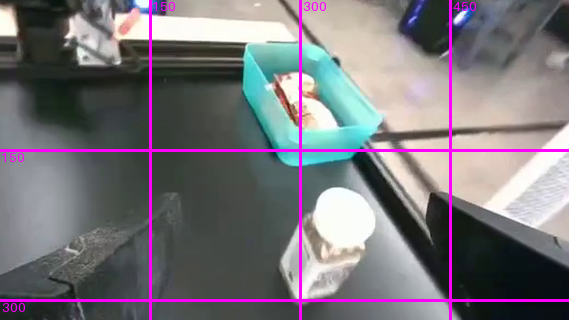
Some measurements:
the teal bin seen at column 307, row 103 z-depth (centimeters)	48.6
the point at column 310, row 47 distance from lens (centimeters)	52.7
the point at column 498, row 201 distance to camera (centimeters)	136.2
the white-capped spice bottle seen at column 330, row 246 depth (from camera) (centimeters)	25.7
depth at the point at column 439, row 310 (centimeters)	35.0
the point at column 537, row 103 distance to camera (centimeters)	280.7
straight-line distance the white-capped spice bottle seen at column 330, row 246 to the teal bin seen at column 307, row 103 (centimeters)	26.7
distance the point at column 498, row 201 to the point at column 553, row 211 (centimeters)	17.1
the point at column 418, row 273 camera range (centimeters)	37.4
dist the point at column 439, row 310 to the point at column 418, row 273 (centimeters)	3.9
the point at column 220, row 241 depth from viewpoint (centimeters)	33.9
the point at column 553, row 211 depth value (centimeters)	123.4
